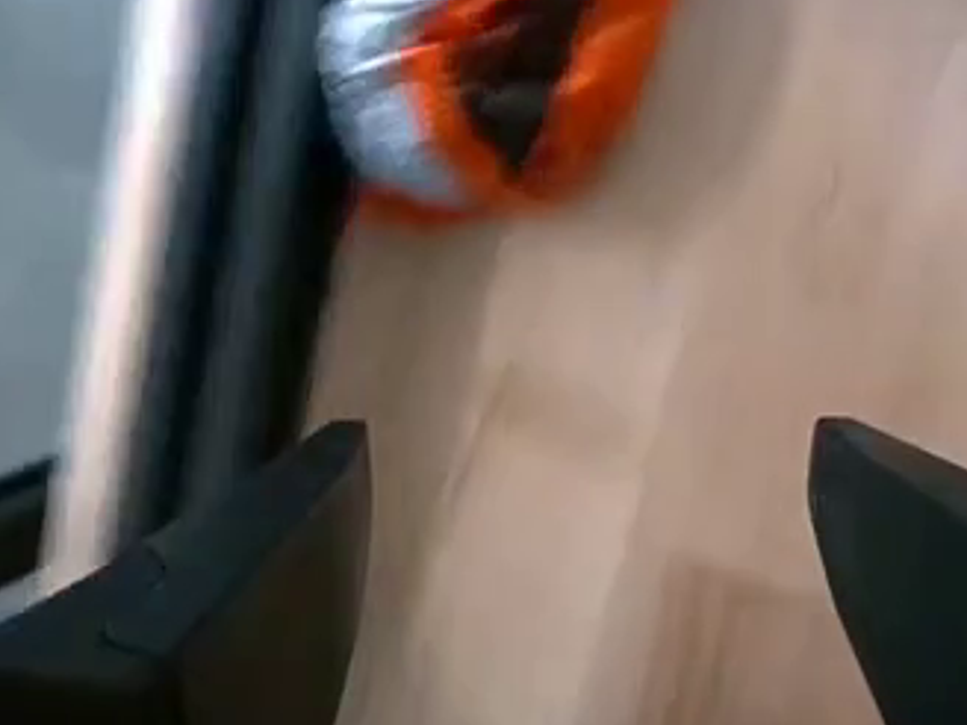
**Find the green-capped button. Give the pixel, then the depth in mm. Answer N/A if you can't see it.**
N/A

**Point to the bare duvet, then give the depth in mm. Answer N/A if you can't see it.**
N/A

